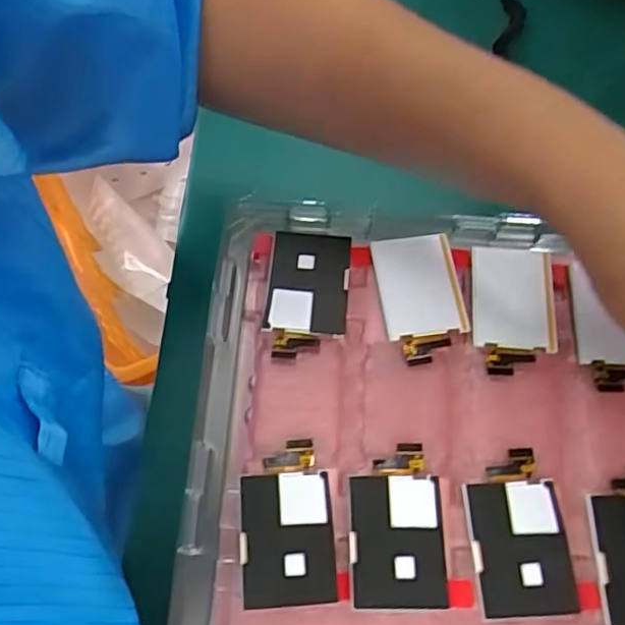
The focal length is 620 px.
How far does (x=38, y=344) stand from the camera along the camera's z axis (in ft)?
0.835

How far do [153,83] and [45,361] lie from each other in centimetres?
12.6

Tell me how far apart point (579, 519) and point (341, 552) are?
0.302ft

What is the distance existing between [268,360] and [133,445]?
0.165 m

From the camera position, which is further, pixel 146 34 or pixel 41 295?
pixel 41 295

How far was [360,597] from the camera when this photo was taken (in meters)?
0.225

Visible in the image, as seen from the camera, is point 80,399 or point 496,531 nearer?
point 496,531

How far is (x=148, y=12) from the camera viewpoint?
0.202m

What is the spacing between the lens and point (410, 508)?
0.236 metres

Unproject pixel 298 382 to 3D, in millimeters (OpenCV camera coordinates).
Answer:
(-6, 28, 255)

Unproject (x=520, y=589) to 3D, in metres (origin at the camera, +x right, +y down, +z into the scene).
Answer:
(0.075, 0.099, 0.228)

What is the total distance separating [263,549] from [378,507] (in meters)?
0.045

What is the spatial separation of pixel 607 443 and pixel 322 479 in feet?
0.374

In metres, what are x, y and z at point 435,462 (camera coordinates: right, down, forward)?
(0.049, 0.059, 0.250)

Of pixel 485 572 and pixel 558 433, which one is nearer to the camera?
pixel 485 572

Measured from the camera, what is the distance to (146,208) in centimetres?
92.5

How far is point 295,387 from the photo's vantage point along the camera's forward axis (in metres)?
0.254

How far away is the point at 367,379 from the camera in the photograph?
26.1 centimetres

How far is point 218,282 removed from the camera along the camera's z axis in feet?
0.892

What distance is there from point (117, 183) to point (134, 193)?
3.1cm

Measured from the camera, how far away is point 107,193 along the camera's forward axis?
894 millimetres

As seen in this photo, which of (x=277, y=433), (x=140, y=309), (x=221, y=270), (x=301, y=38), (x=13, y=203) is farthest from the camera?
(x=140, y=309)

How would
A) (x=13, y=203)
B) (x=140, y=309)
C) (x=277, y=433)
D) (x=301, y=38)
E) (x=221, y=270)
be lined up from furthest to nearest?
(x=140, y=309), (x=221, y=270), (x=277, y=433), (x=301, y=38), (x=13, y=203)
